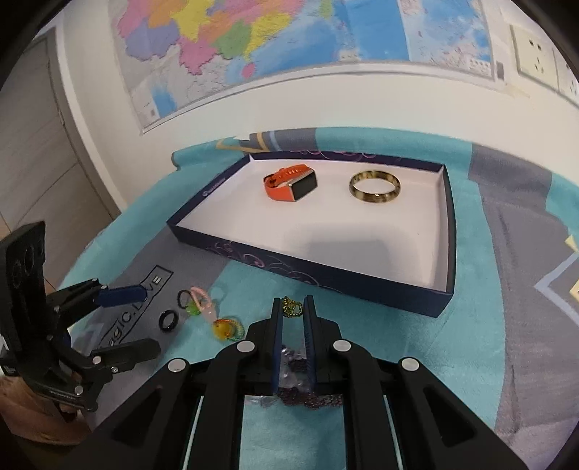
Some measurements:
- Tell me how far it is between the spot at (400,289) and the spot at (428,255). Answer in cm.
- 6.6 cm
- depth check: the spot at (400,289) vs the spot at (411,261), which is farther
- The spot at (411,261)
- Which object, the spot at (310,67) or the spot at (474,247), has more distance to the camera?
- The spot at (310,67)
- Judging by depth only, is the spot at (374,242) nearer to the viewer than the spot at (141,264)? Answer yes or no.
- Yes
